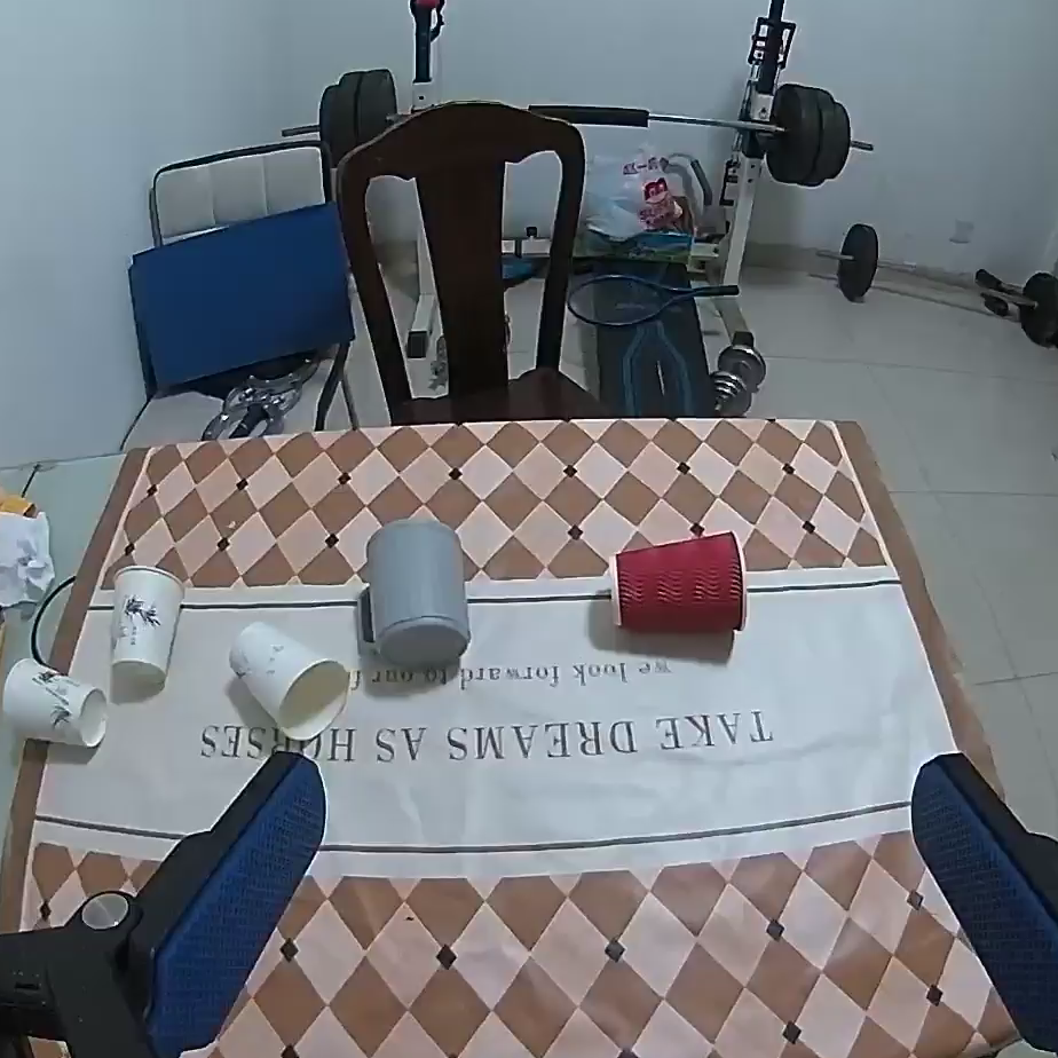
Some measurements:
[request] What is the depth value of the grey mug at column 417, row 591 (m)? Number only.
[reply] 0.521
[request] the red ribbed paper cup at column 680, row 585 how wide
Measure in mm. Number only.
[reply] 105
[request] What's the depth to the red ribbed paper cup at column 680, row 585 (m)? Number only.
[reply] 0.556
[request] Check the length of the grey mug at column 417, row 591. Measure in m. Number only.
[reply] 0.122
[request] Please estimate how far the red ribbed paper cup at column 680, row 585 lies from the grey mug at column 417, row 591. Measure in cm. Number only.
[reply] 20.5
